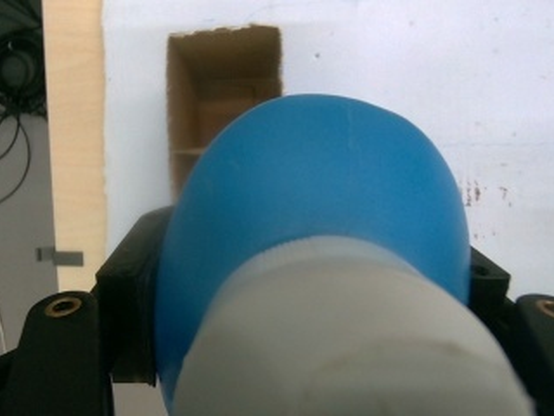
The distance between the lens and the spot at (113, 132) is 18.6 inches.
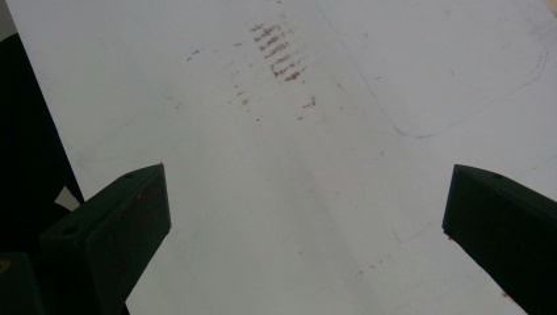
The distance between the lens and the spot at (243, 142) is 11.1 inches.
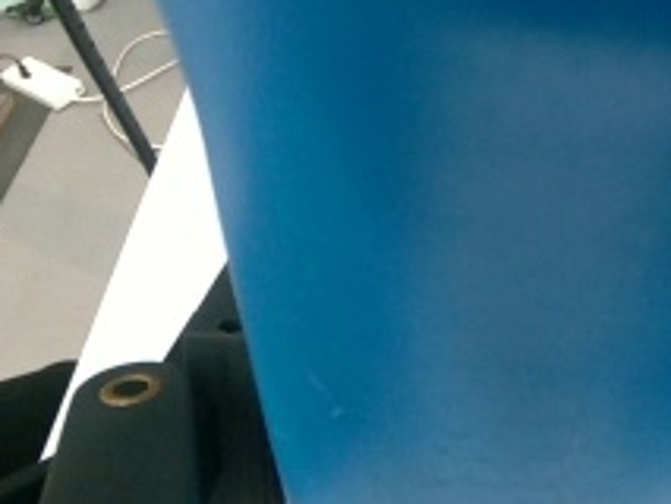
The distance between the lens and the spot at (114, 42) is 86.3 inches.
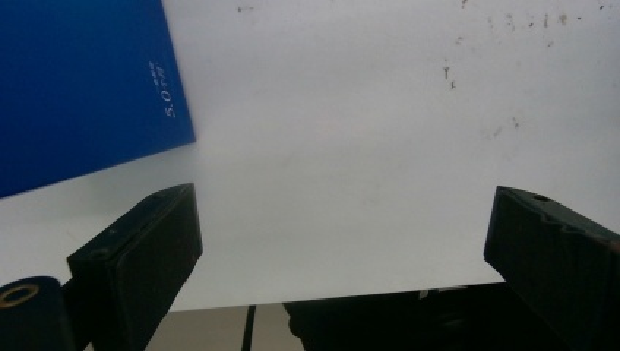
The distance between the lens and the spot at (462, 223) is 9.3 inches.
